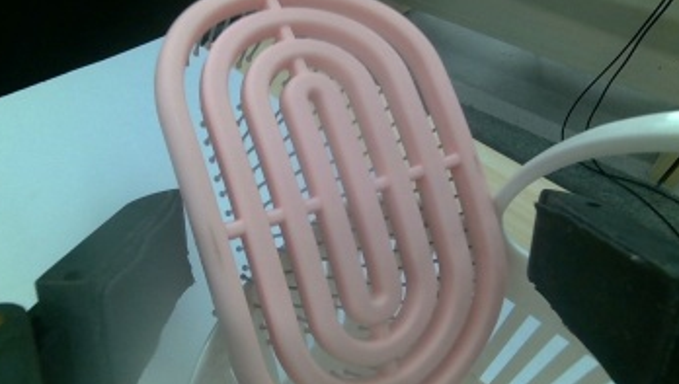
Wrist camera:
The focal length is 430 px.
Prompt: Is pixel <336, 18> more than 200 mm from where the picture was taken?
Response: No.

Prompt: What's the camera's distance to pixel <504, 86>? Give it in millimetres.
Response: 1457 mm.

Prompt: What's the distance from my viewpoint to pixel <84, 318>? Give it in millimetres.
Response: 62 mm.

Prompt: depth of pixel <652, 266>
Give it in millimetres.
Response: 66 mm.

